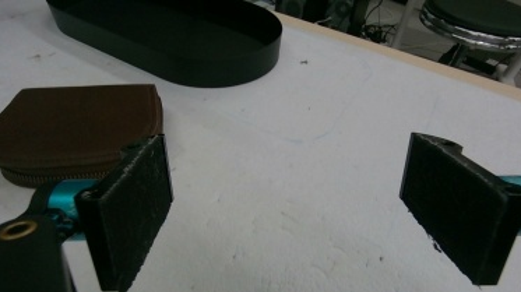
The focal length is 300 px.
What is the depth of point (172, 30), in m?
0.37
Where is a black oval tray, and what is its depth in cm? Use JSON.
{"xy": [204, 42], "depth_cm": 35.2}
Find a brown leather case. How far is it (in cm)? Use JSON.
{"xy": [56, 137], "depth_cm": 18.9}
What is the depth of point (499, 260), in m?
0.07
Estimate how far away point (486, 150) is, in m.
0.25
